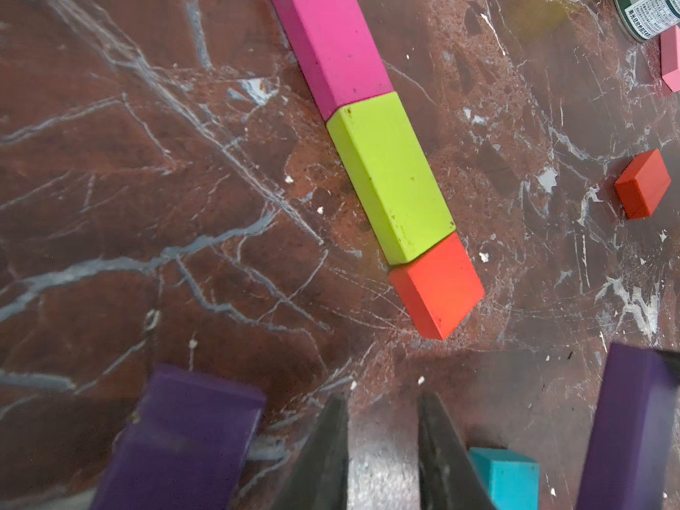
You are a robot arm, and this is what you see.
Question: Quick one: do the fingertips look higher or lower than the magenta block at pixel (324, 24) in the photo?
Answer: Lower.

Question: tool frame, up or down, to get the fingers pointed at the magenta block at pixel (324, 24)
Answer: Up.

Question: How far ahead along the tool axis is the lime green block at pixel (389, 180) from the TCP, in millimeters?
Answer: Approximately 56 millimeters.

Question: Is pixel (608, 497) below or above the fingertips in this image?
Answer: Below.

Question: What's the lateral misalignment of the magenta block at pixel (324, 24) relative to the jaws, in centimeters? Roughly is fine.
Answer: Left by 2 centimeters.

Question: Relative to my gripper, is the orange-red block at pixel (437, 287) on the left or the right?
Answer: Right.

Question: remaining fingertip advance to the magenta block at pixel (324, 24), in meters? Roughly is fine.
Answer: Approximately 0.08 meters.

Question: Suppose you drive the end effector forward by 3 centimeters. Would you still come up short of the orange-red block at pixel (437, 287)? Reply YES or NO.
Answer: YES.

